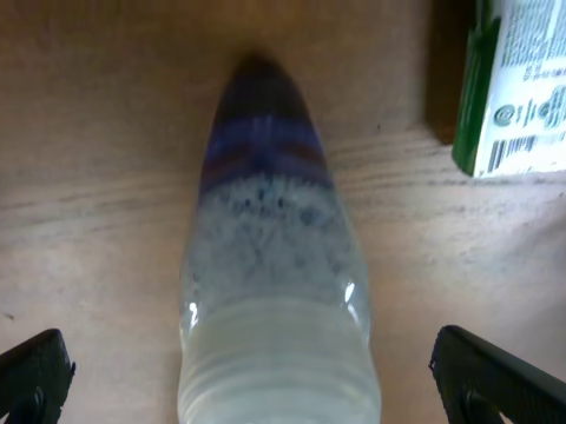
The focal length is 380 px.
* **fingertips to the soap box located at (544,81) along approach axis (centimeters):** 7
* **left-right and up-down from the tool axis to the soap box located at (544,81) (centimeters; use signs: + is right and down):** (+10, -6)
